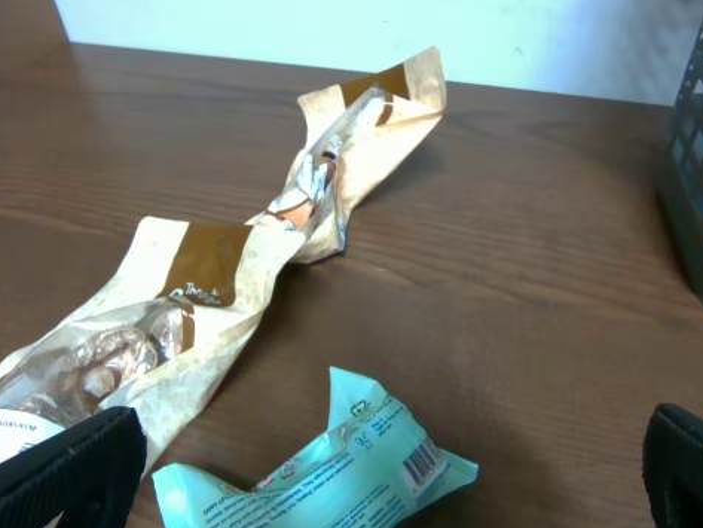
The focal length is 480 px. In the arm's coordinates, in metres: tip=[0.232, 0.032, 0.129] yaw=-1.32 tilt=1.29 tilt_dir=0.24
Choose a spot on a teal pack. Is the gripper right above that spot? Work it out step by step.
Teal pack: at (372, 472)
Where the gripper would land: below the image
Gap right in the image ≈ 0.005 m
Gap up in the image ≈ 0.038 m
Image right, in the arm's axes = (cos(yaw), sin(yaw)) = (cos(-1.32), sin(-1.32)) = (0.248, -0.969)
Image up, in the arm's axes = (-sin(yaw), cos(yaw)) = (0.969, 0.248)
Move = gap right × image right + gap up × image up = 0.005 × (0.248, -0.969) + 0.038 × (0.969, 0.248) = (0.038, 0.005) m
Goal = tip + move = (0.232, 0.032) + (0.038, 0.005) = (0.270, 0.037) m
Distance to move = √(0.038² + 0.005²) = 0.038 m
Lined up (within 0.02 m)? 0.038 ≥ 0.02, so no
